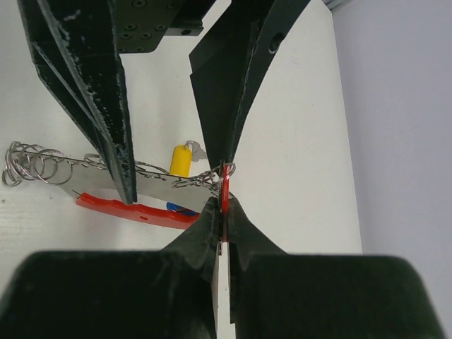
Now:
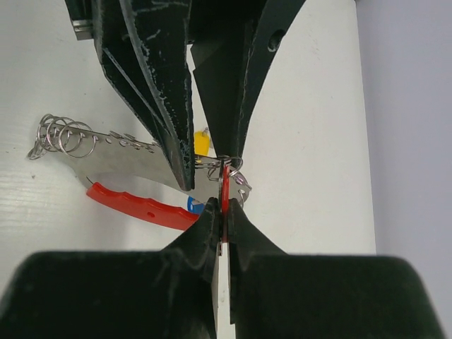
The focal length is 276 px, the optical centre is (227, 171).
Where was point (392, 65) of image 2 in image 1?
[369, 71]
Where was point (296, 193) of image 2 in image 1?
[282, 201]
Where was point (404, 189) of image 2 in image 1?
[387, 192]
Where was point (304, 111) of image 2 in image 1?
[286, 119]
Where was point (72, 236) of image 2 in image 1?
hidden
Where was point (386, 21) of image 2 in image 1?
[362, 29]
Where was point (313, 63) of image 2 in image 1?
[293, 72]
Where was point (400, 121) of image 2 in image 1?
[379, 125]
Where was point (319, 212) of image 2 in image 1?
[305, 219]
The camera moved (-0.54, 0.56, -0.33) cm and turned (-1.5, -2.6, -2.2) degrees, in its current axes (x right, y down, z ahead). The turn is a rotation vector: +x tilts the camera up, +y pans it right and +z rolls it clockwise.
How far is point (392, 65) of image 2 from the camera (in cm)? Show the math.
Same point in image 1: (369, 71)
Lens distortion: small
Corrected for the turn = (369, 71) rotated by (1.5, 2.6, 2.2) degrees = (391, 66)
Shift in x = 391 - 392 = -1 px, too small to triangulate
Depth by eye ~ 67.7 cm
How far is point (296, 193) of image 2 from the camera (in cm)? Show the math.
Same point in image 1: (282, 201)
Lens distortion: small
Corrected for the turn = (282, 201) rotated by (1.5, 2.6, 2.2) degrees = (294, 196)
Shift in y = 196 - 193 = 3 px, too small to triangulate
Depth by eye ~ 43.3 cm
